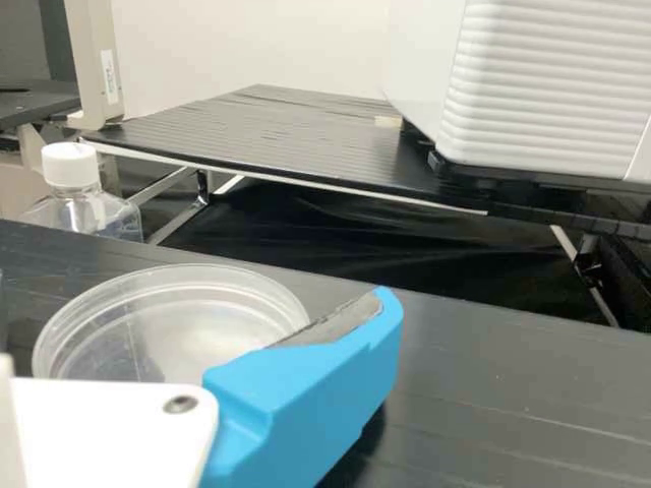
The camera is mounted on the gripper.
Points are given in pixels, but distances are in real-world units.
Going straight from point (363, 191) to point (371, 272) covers 22.1 centimetres.
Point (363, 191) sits 41.5 centimetres from the camera.
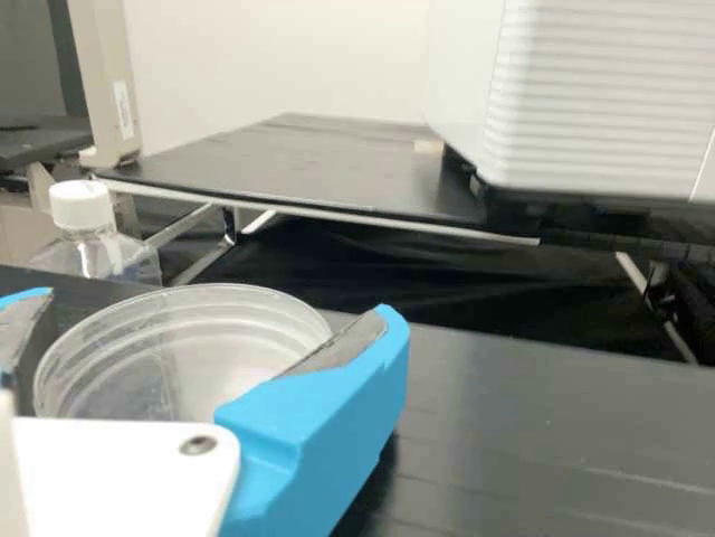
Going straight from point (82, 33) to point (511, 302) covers 53.2 centimetres.
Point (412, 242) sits 81.9 centimetres from the camera.
